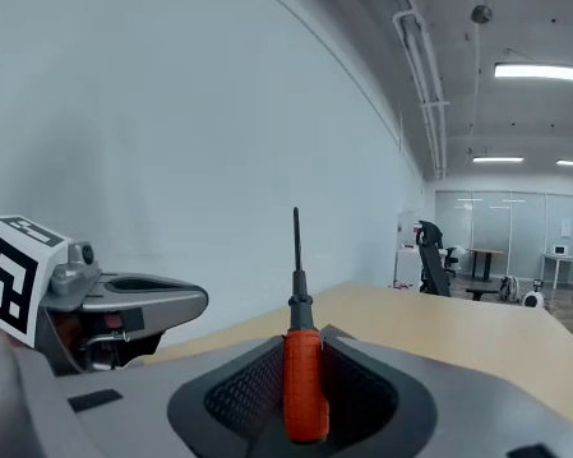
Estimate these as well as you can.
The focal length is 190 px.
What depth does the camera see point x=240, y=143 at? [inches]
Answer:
roughly 21.8 in
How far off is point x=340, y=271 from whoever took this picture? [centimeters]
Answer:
roughly 99.4 cm
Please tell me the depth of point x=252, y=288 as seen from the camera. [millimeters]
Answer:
roughly 592 mm
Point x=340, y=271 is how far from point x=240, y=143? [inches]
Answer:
roughly 30.7 in
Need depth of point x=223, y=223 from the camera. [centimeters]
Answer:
roughly 52.8 cm
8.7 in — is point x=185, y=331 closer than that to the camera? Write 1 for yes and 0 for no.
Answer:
0
